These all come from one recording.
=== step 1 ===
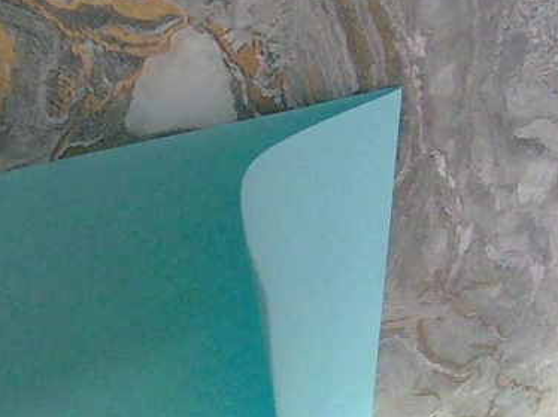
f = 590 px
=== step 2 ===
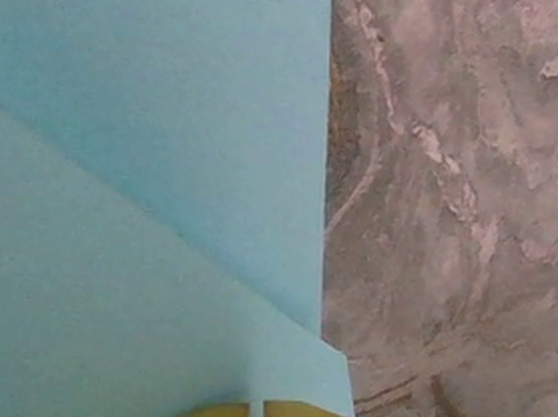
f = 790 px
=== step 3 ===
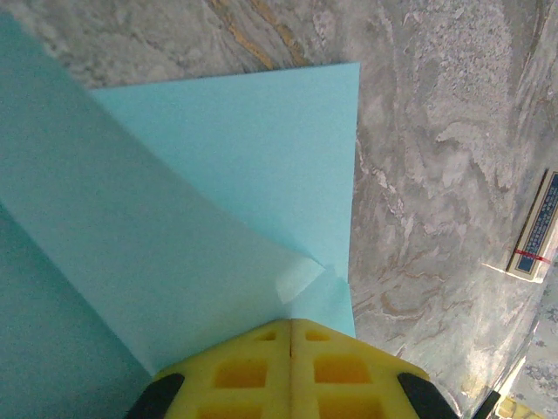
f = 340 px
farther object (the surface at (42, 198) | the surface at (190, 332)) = The surface at (190, 332).
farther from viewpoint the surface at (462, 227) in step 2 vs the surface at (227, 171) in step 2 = The surface at (462, 227) in step 2.
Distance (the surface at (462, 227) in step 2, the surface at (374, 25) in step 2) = 4.8cm.
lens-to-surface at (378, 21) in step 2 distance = 10.8cm.
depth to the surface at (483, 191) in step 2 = 14.2cm.
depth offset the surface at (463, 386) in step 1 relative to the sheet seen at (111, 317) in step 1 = 10.8cm.
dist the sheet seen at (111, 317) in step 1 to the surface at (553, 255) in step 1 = 17.6cm.
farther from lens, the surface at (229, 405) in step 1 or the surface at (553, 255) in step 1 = The surface at (553, 255) in step 1.
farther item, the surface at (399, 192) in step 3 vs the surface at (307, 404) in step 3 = The surface at (399, 192) in step 3.
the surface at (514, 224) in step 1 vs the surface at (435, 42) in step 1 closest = The surface at (435, 42) in step 1.
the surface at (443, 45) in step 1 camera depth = 13.4cm.
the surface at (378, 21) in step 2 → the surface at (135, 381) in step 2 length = 5.9cm.
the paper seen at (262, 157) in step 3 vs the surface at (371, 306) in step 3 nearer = The paper seen at (262, 157) in step 3.
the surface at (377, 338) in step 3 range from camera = 13.7cm.
